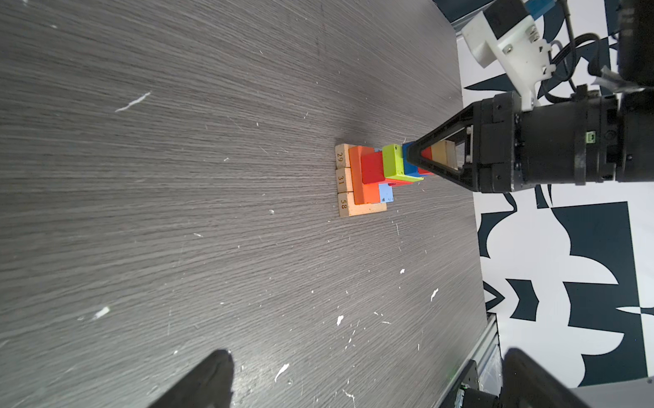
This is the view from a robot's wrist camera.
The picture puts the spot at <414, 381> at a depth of 38.1 centimeters.
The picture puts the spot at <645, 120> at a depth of 13.7 centimeters.
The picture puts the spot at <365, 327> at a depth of 31.9 centimeters.
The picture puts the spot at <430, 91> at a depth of 52.0 centimeters.
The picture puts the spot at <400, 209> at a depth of 40.1 centimeters.
